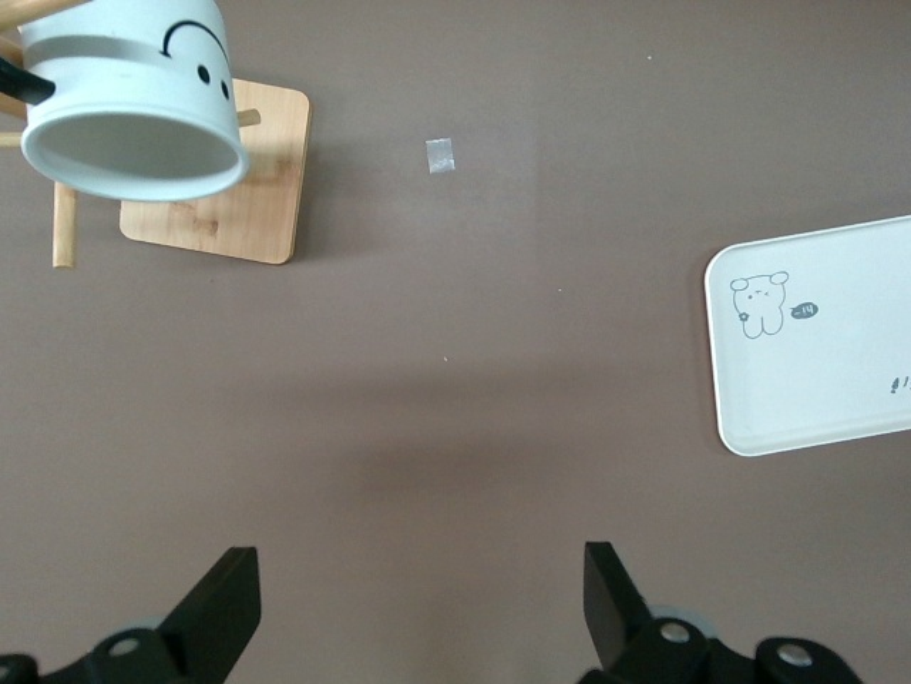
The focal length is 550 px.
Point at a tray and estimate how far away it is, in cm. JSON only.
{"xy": [812, 307], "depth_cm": 55.3}
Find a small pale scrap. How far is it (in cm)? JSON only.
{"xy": [441, 160], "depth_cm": 52.3}
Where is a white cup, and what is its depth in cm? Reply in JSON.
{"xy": [128, 91], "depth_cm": 23.1}
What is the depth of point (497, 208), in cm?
53.1
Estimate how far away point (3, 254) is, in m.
0.523
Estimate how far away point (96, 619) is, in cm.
58.1
